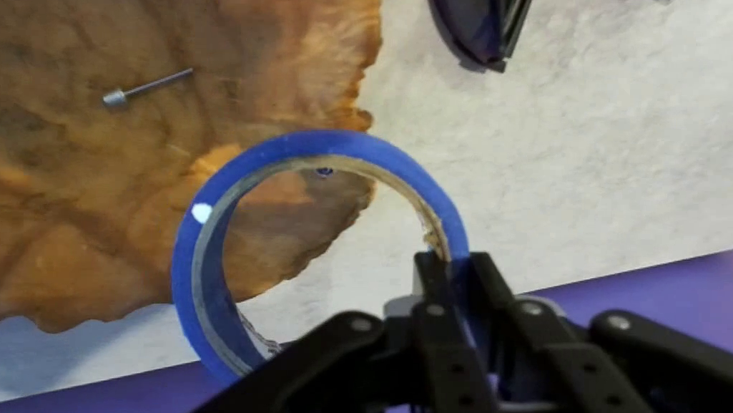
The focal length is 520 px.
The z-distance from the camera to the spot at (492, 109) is 285 mm.
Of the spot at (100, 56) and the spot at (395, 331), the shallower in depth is the spot at (395, 331).
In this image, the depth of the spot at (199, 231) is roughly 163 mm.
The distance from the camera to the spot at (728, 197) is 373 mm.
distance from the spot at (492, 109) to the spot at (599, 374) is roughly 209 mm
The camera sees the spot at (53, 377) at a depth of 314 mm.
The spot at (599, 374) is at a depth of 94 mm.
